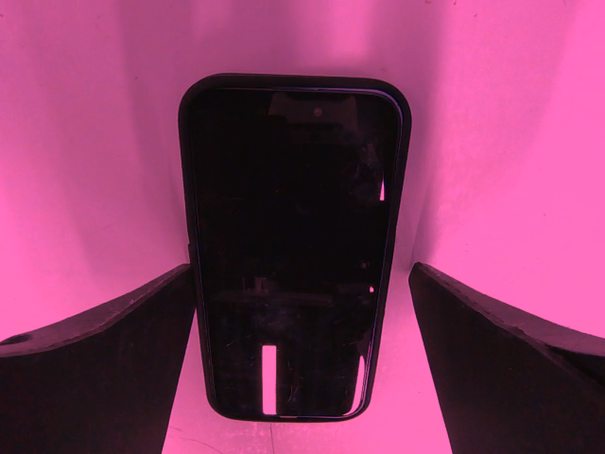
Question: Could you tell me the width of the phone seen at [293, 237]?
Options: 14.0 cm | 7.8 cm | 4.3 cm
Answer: 7.8 cm

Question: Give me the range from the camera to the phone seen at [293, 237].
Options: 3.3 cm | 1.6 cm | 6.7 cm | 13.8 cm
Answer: 13.8 cm

